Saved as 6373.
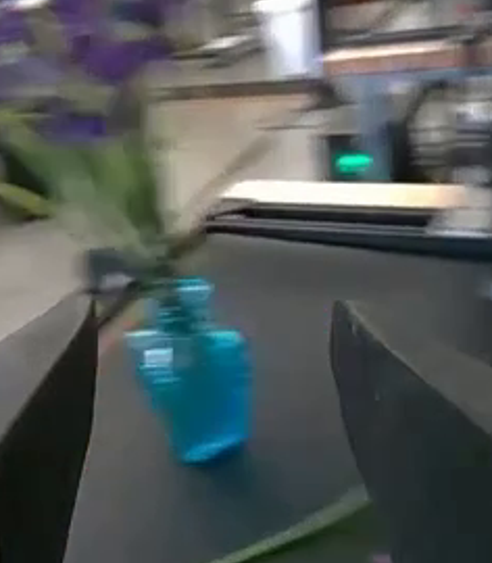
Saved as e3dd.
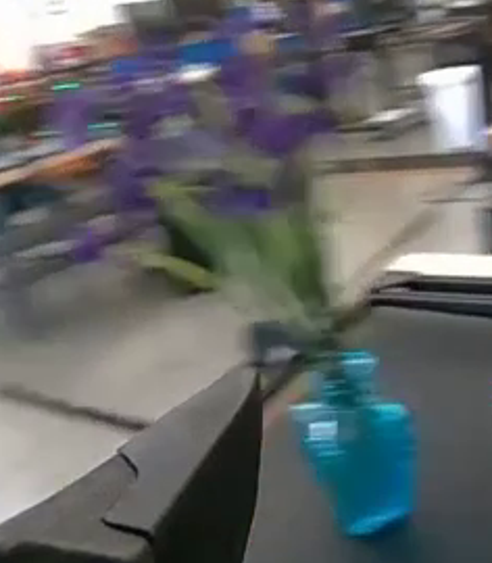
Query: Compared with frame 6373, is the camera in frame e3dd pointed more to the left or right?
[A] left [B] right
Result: A
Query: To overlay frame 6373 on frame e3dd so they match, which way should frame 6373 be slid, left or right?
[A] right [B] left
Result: A
